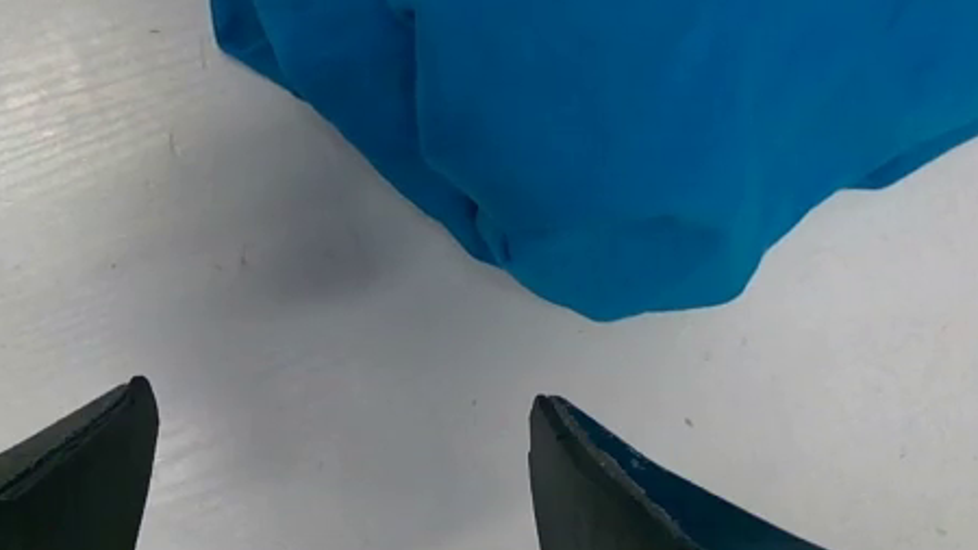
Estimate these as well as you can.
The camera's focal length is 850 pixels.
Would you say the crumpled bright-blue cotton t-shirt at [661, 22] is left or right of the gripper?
right
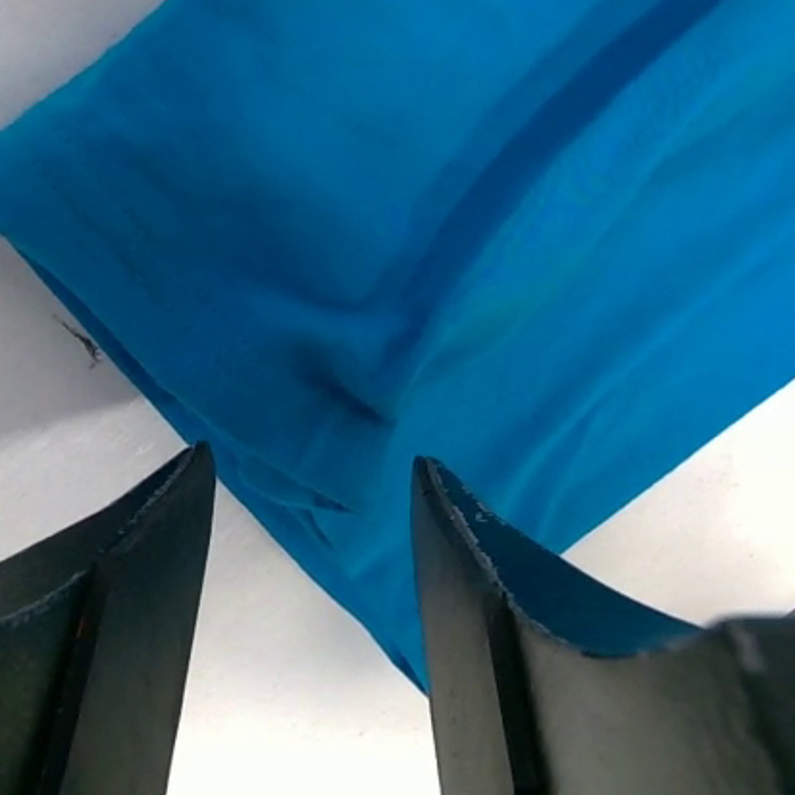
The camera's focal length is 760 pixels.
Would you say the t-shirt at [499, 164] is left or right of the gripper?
right
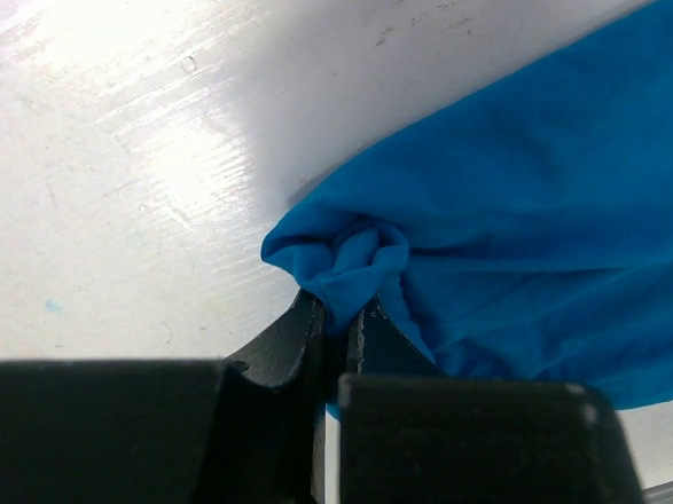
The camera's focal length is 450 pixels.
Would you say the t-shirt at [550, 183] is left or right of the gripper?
right
